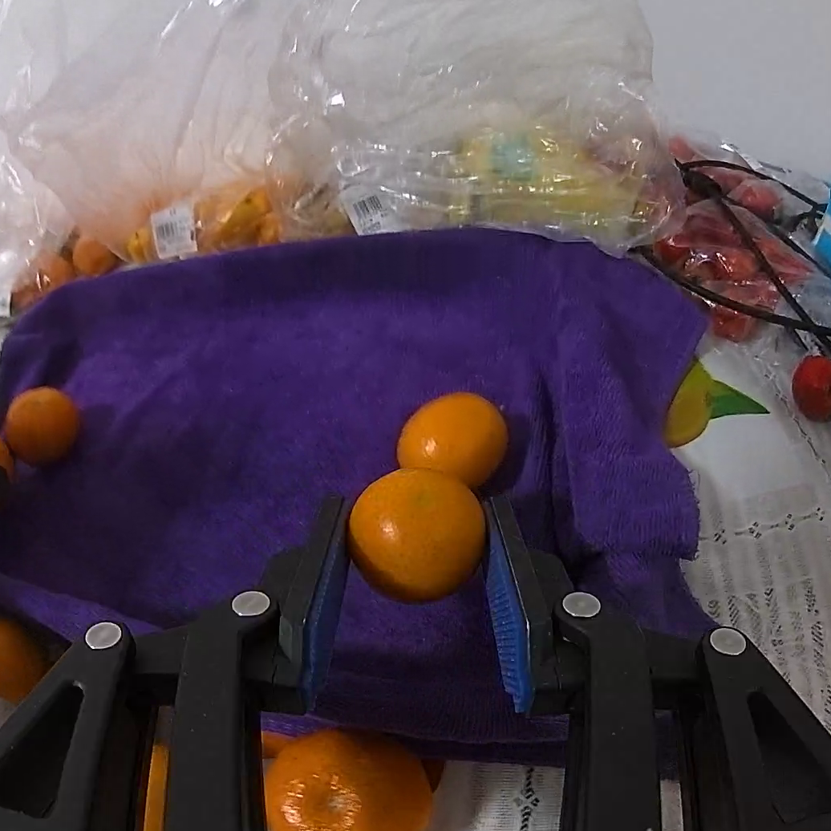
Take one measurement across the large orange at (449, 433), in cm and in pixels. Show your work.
Actual span ≈ 3.2 cm
Edge pixels: (408, 421), (506, 450)
Apparent span = √((506 - 408)² + (450 - 421)²) = 102 px
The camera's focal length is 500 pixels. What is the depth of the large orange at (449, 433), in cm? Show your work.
Distance = focal length × actual span / apparent span = 500 × 3.2 / 102 = 15.7 cm
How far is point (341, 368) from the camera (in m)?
0.22
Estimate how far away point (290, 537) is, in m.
0.16
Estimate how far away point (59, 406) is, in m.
0.19
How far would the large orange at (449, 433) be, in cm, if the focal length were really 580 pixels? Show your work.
Distance = focal length × actual span / apparent span = 580 × 3.2 / 102 = 18.2 cm
